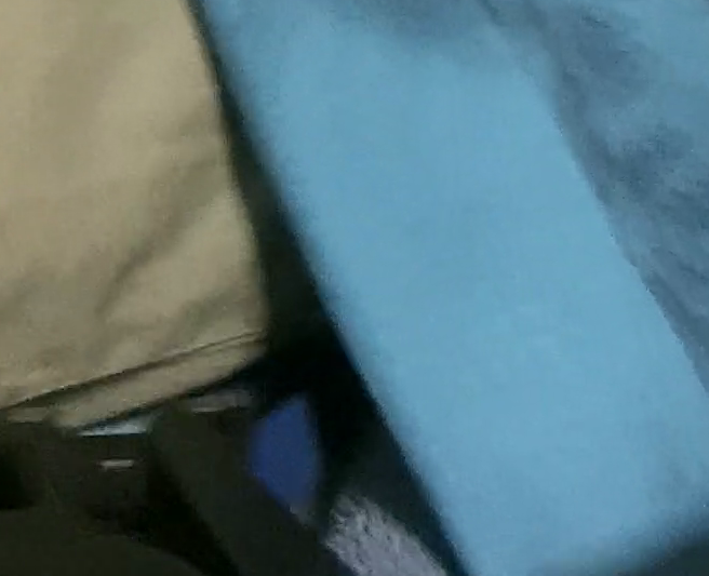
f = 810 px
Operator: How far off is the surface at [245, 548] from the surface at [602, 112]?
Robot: ~0.146 m
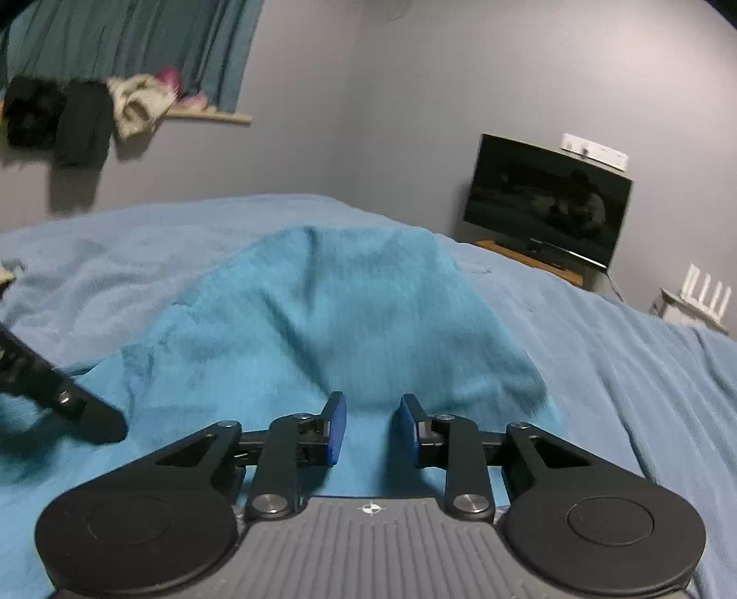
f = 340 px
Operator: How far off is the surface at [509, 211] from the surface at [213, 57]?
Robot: ~1.773 m
